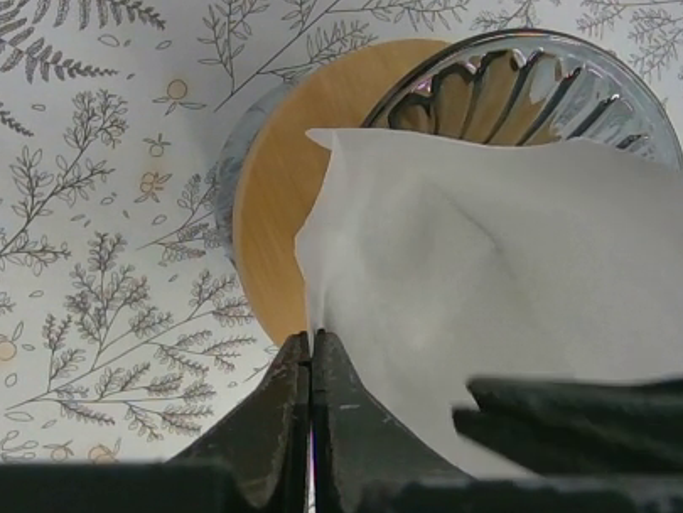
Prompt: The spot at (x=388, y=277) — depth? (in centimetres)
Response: Estimated at 15.4 cm.

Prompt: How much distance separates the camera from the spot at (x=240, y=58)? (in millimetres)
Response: It's 292 mm away.

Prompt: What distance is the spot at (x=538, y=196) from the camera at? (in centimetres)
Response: That's 15.8 cm.

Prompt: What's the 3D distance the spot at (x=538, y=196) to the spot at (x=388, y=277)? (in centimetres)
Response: The distance is about 4.1 cm.

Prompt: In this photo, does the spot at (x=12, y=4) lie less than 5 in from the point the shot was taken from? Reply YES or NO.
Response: NO

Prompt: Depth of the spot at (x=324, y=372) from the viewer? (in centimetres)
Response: I'd say 11.8 cm.

